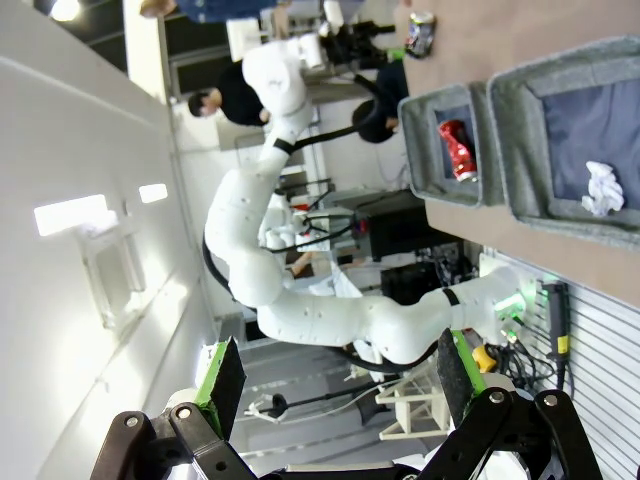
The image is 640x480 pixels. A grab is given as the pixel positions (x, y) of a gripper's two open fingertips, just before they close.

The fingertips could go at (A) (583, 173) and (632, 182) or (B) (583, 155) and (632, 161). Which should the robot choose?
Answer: A

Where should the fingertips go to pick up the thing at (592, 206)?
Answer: [[584, 176], [629, 182]]

